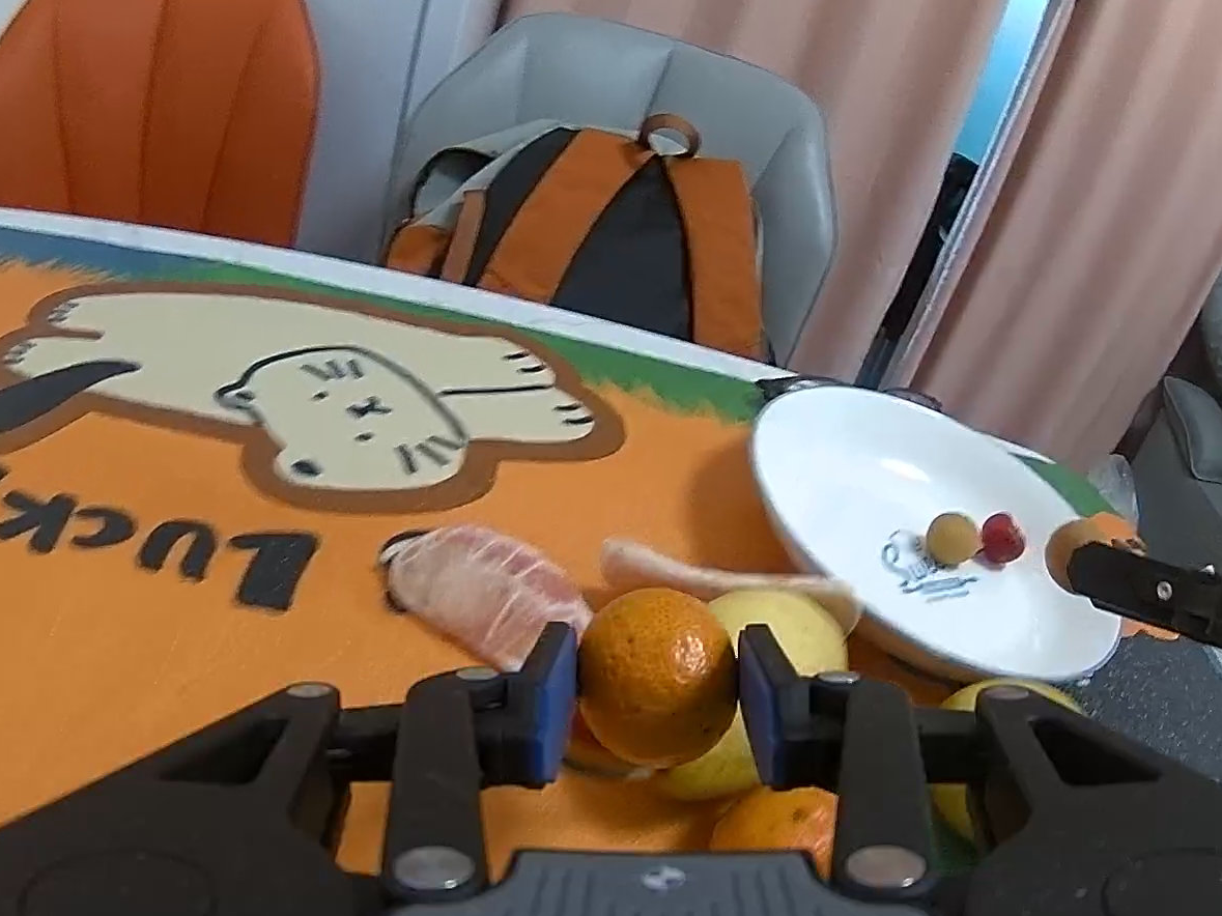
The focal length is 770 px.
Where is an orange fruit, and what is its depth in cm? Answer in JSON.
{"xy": [658, 663], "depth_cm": 13.2}
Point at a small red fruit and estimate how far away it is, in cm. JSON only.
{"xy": [1004, 542], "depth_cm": 37.7}
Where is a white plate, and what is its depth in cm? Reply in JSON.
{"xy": [854, 471], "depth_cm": 40.2}
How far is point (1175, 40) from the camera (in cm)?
121.8
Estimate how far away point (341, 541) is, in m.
0.276
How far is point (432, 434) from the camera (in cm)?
34.7
